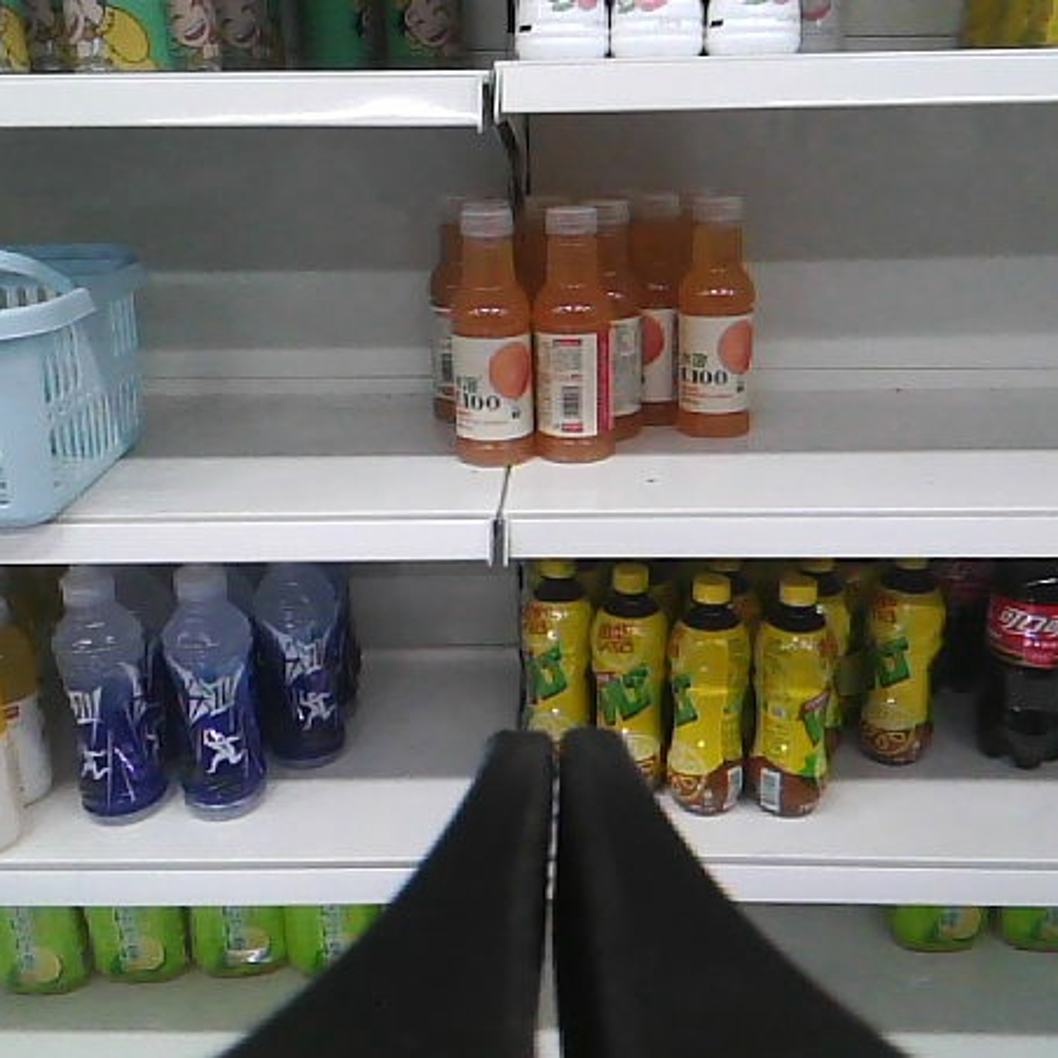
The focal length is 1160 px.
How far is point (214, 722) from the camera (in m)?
0.970
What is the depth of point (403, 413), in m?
1.073
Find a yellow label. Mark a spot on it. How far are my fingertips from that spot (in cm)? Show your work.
Where the fingertips would meet: at (556, 815), depth: about 12.0 cm
Yellow label: at (555, 626), depth: about 99.1 cm
Forward = object depth - fingertip depth = 99.1 - 12.0 = 87.1 cm
Right of the fingertips: about 0.1 cm
Down from the fingertips: about 5.5 cm
Total distance = sqrt(forward^2 + right^2 + down^2) = sqrt(87.1^2 + 0.1^2 + 5.5^2) = 87.3 cm
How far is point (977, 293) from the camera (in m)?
1.106
